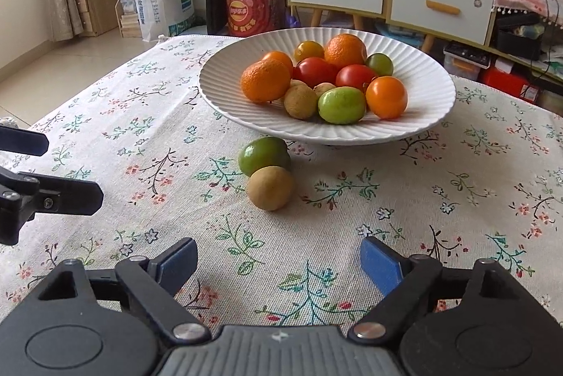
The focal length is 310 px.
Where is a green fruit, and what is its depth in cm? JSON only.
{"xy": [263, 155], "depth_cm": 18.6}
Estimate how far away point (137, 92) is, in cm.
30.6
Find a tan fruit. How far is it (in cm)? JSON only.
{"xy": [269, 188], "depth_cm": 16.9}
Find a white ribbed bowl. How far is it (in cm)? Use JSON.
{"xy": [425, 72], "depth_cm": 23.6}
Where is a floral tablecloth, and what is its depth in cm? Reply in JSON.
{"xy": [486, 204], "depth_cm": 17.5}
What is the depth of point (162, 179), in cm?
20.4
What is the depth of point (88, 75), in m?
1.203
